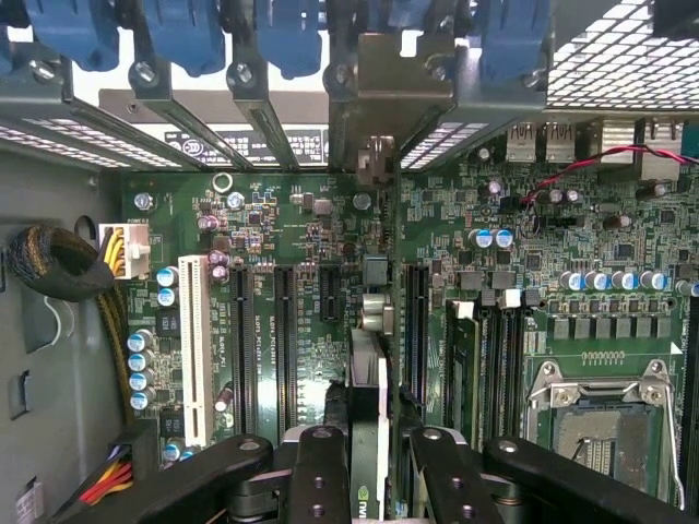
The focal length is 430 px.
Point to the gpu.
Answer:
(368, 378)

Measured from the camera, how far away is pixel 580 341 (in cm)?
21.1

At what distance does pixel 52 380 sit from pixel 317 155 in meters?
0.139

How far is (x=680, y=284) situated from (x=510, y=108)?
18.0cm

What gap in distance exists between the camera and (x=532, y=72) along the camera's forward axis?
0.294 feet

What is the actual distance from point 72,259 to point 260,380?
96 mm

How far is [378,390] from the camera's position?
130mm

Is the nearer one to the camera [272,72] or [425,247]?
[272,72]

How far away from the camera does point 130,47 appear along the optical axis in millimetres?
86

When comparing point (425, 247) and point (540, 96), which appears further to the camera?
point (425, 247)

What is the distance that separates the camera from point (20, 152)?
0.137 metres

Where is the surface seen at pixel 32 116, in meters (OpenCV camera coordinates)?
(-0.073, -0.035, 0.098)

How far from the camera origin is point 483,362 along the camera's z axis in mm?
209

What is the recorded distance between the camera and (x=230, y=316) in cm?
20.2

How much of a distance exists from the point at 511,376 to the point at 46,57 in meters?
0.211

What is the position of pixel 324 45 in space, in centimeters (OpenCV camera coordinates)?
(-0.5, -4.5, 8.7)

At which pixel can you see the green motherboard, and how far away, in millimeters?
(295, 219), 200 millimeters

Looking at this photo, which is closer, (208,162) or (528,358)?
(208,162)

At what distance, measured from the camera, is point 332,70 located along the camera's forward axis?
0.090 meters
